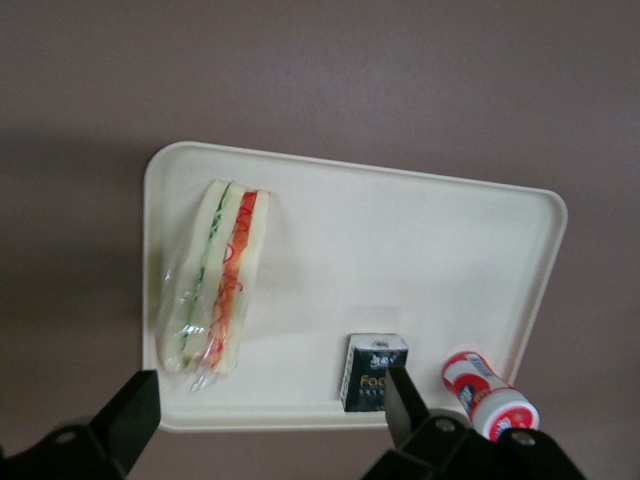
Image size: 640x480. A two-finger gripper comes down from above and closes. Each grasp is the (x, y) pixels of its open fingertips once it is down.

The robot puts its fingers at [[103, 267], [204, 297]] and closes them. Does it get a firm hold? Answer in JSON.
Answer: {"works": false, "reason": "finger_hits_object"}

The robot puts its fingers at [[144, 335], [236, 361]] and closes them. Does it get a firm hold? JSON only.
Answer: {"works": false, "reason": "off_balance"}

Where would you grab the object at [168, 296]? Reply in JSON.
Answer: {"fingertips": [[160, 269], [264, 288]]}

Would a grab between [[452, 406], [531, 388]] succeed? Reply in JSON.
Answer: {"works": true}

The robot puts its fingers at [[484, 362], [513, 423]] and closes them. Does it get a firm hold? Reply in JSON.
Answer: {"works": true}

